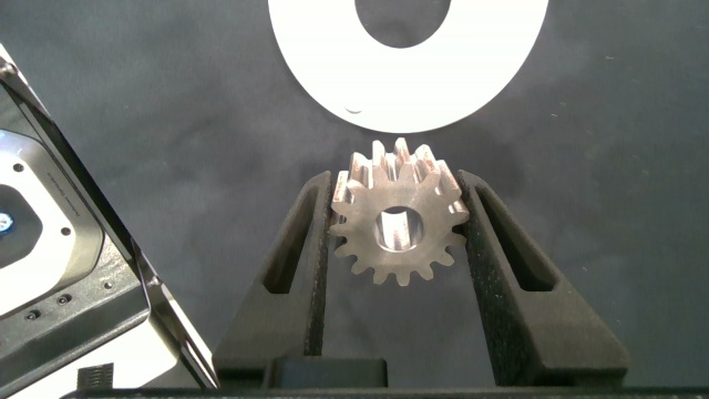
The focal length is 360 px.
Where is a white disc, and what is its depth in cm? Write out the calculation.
Position in the image: (397, 90)
Edges: (289, 67), (520, 67)
Span in the image = 520 − 289 = 231 px
True span ≈ 12.1 cm
Distance = focal length × true span ÷ span in the image = 360 × 12.1 ÷ 231 = 18.9 cm
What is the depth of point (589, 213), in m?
0.208
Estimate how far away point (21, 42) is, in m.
0.218
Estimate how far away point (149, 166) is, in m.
0.233
